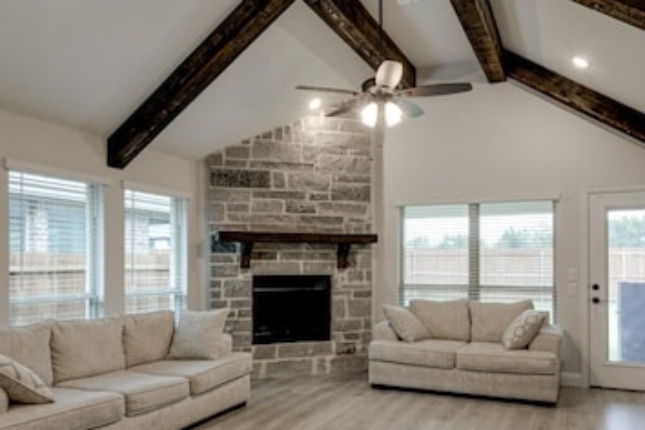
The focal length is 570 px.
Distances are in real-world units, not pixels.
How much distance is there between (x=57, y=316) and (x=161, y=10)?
2618 millimetres

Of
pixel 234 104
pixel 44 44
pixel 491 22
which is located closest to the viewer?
pixel 44 44

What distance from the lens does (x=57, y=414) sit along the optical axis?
3.18m

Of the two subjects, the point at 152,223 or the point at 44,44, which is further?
the point at 152,223

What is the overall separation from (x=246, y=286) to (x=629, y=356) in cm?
404

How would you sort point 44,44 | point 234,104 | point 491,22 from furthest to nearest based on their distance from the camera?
point 234,104 > point 491,22 > point 44,44

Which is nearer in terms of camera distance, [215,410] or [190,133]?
[215,410]

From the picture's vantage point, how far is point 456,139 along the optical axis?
255 inches

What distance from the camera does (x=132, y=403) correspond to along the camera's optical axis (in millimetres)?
3701

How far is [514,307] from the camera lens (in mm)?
5839

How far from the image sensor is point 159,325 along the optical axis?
4909 millimetres

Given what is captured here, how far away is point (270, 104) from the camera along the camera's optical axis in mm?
5817

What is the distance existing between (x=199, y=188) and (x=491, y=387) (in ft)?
12.1

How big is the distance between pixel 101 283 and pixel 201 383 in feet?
4.92

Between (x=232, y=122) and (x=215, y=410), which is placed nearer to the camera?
(x=215, y=410)

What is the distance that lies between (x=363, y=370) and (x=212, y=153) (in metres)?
3.00

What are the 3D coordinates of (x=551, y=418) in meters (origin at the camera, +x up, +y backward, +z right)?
(-1.71, -4.67, 1.92)

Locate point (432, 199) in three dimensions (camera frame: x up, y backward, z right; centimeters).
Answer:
(17, -653, 126)

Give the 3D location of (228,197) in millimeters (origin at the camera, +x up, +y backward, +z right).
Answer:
(182, -6348, -1048)

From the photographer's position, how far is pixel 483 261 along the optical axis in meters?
6.37

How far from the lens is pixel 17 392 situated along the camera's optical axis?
3234 millimetres

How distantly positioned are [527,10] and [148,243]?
4037mm

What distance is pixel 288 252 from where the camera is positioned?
21.0 ft
